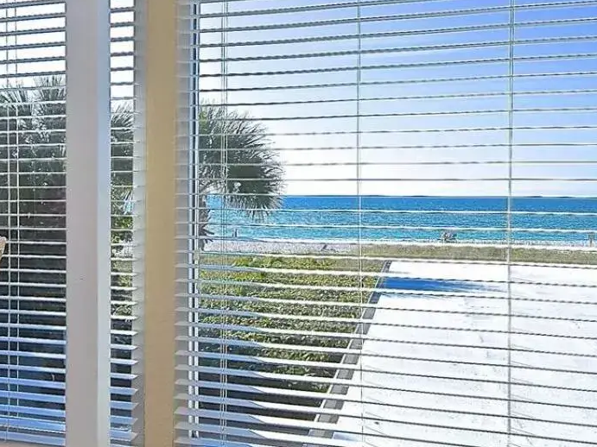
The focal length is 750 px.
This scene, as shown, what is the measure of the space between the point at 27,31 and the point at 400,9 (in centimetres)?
129

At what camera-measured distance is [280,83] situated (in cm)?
244

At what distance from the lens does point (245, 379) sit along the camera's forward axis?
2.54 m

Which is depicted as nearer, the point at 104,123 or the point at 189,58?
the point at 104,123

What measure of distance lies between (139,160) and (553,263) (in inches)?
51.8

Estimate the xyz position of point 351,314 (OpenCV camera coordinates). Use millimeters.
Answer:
(154, 284, 2430)

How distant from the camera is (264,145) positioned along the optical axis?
8.10 ft

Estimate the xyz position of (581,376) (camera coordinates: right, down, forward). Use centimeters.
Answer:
(79, 44, 234)

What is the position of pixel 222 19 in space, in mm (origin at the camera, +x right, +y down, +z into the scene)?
(-256, -681, 2488)

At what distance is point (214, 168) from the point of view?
8.24ft

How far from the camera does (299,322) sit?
8.09 feet

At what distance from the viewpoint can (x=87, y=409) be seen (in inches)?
77.3

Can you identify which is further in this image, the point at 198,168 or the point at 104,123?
the point at 198,168

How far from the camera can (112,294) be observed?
2.52 meters

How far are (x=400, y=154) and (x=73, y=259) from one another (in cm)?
105

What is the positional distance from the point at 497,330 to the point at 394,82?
80cm

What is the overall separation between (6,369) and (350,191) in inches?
54.7

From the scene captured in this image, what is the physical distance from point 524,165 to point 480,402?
2.31 ft

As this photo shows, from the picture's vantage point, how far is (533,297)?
2.32m

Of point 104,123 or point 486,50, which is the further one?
point 486,50

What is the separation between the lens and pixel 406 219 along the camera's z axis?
2414 millimetres
